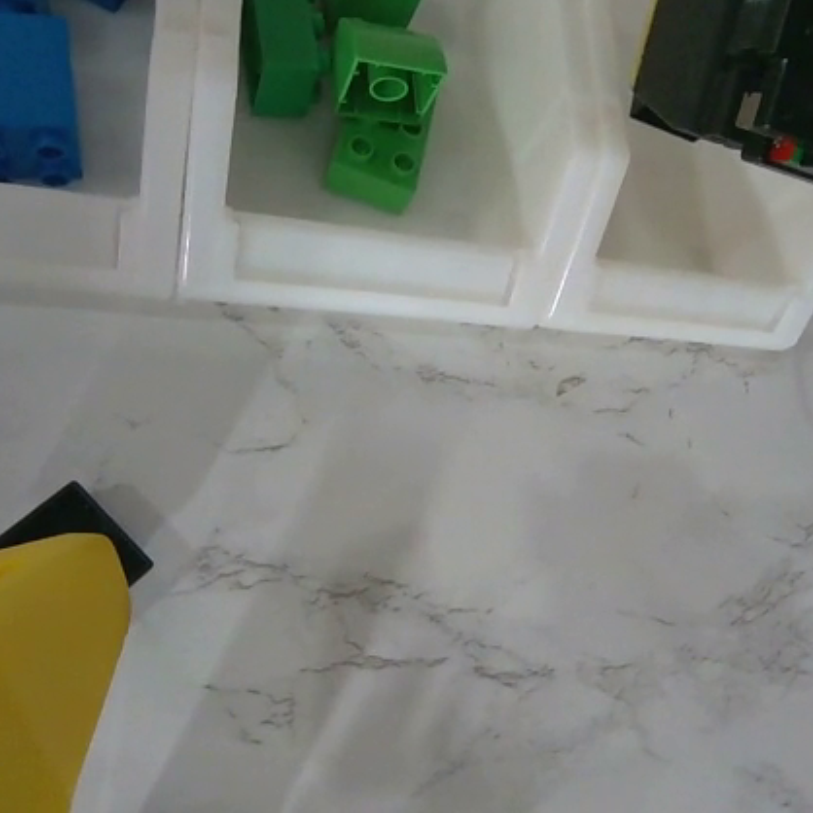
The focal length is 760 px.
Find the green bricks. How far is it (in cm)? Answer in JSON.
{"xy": [356, 45], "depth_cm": 24.6}
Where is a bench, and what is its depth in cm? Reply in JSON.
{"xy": [522, 463], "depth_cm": 28.4}
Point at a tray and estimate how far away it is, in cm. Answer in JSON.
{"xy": [551, 298], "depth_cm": 26.7}
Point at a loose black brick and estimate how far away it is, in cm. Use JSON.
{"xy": [74, 512], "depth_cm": 20.0}
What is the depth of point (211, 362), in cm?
25.0
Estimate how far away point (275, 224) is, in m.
0.22
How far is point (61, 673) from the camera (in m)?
0.08
